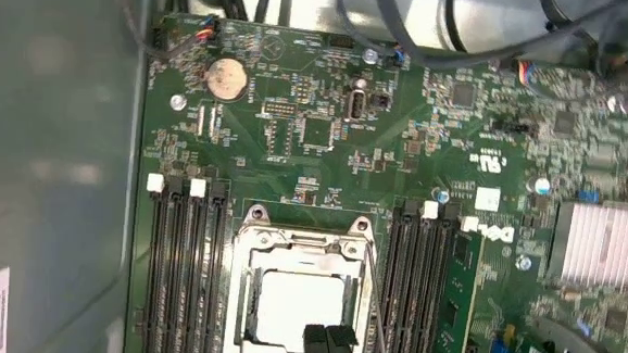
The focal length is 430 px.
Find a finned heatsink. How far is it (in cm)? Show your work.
Pixel: (599, 249)
Endpoints: (593, 286), (605, 207)
Size in the image = sqrt((605 - 593)^2 + (286 - 207)^2) = 80 px
True size ≈ 4.4 cm
Depth = focal length * true size / size in the image = 430 * 4.4 / 80 = 23.7 cm
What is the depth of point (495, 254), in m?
0.238
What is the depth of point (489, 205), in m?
0.235
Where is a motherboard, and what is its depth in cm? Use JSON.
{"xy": [330, 183], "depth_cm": 22.9}
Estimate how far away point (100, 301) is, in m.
0.196
